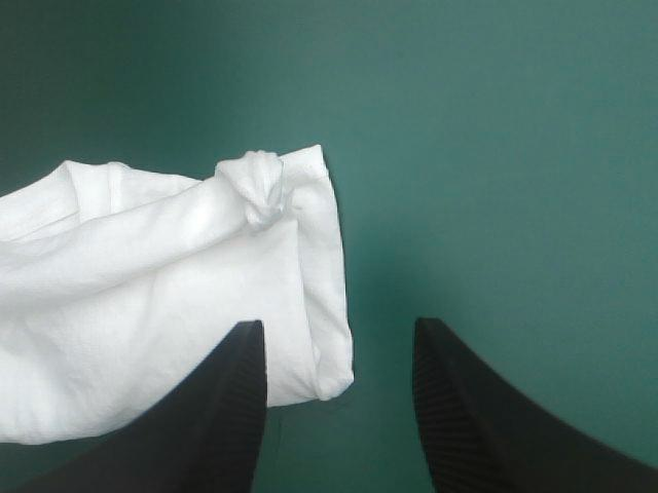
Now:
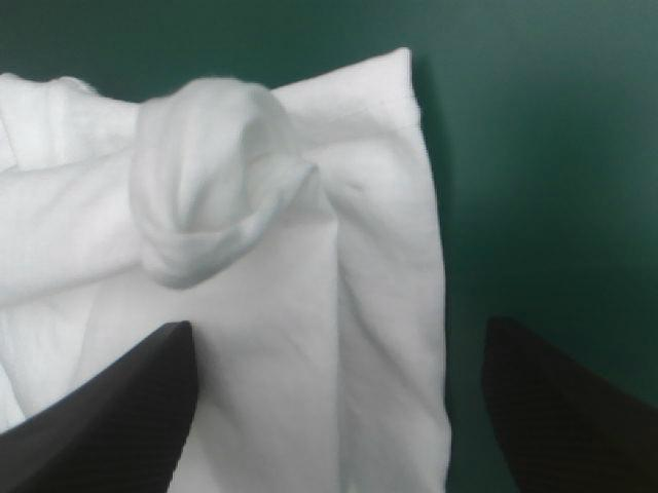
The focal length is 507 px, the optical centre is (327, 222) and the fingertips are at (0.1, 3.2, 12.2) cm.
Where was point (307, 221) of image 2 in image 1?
[284, 219]
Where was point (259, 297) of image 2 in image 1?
[264, 257]
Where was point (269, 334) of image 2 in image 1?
[271, 275]
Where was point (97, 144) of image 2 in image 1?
[140, 197]
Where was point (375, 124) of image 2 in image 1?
[307, 177]
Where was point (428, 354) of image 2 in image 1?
[337, 295]
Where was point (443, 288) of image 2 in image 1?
[342, 259]
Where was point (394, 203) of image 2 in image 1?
[317, 214]
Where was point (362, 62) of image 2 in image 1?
[299, 150]
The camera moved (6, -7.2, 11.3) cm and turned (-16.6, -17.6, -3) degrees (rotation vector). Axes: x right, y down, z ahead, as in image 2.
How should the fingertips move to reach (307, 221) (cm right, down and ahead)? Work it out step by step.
Same point in image 1: (284, 219)
Lens distortion: small
Without the rotation = (284, 219) rotated by (16.6, 17.6, 3) degrees = (449, 66)
Parallax in y = 66 - 221 = -155 px
Pixels from centre = 66 - 222 = -156 px
Depth = (focal length × move down - pixels from centre × move ahead) / parallax = (507 × (-7.2) - (-156) × 11.3) / (-155) = (-3650.4 - (-1762.8)) / (-155) = -1887.6 / (-155) = 12.2 cm
Right of the camera = (x - centre x) × depth / focal length = (307 - 327) × 12.2 / 507 = -0.5 cm
Down from the camera = (y - centre y) × depth / focal length = (221 - 222) × 12.2 / 507 = 0.0 cm
Offset = (right, down, depth) - fingertips = (-0.5, 0.0, 12.2) - (0.1, 3.2, 12.2) = (-0.6, -3.2, 0.0) cm
Between the fingers? no
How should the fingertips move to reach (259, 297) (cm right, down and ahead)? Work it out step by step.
Same point in image 1: (264, 257)
Lens distortion: small
Without the rotation = (264, 257) rotated by (16.6, 17.6, 3) degrees = (425, 107)
Parallax in y = 107 - 297 = -190 px
Pixels from centre = 107 - 222 = -115 px
Depth = (focal length × move down - pixels from centre × move ahead) / parallax = (507 × (-7.2) - (-115) × 11.3) / (-190) = (-3650.4 - (-1299.5)) / (-190) = -2350.9 / (-190) = 12.4 cm
Right of the camera = (x - centre x) × depth / focal length = (259 - 327) × 12.4 / 507 = -1.7 cm
Down from the camera = (y - centre y) × depth / focal length = (297 - 222) × 12.4 / 507 = 1.8 cm
Offset = (right, down, depth) - fingertips = (-1.7, 1.8, 12.4) - (0.1, 3.2, 12.2) = (-1.8, -1.4, 0.2) cm
Between the fingers? maybe
